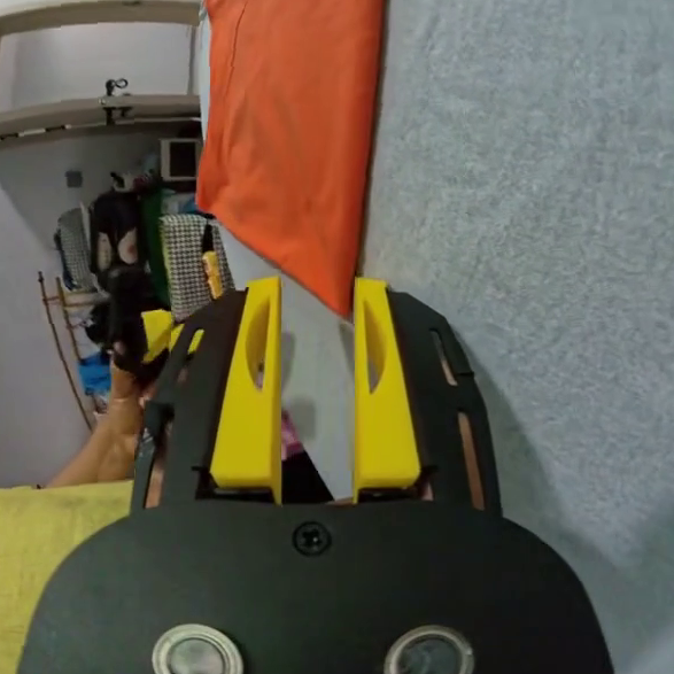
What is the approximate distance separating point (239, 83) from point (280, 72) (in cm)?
14.6

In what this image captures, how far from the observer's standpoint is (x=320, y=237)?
0.276 meters

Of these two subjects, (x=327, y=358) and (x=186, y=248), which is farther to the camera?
(x=186, y=248)

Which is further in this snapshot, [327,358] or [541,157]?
[327,358]

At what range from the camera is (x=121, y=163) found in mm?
2184

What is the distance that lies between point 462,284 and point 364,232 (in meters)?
0.098

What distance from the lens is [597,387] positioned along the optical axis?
12.4cm

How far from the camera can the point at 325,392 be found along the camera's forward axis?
14.55 inches

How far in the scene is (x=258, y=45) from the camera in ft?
0.919

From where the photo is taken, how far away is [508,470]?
0.588 ft

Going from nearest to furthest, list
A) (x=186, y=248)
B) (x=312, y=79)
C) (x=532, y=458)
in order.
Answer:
(x=532, y=458) < (x=312, y=79) < (x=186, y=248)

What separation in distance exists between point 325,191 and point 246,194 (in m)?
0.188

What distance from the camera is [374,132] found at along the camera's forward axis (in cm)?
20.4

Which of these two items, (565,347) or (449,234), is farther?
(449,234)

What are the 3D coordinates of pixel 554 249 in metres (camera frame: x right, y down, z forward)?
(0.105, -0.038, 0.129)

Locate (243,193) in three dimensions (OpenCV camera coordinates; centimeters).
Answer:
(-12.7, -19.3, 39.2)

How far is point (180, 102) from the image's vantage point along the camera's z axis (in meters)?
1.550

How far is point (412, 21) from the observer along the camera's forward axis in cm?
14.1

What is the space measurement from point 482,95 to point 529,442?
0.642 ft

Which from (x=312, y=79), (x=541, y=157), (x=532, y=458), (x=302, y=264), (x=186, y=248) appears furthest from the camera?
(x=186, y=248)

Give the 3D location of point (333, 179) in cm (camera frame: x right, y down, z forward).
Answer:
(-0.2, -12.8, 23.9)

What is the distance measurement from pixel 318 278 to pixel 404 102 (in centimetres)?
16.7

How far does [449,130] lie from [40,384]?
377.9cm
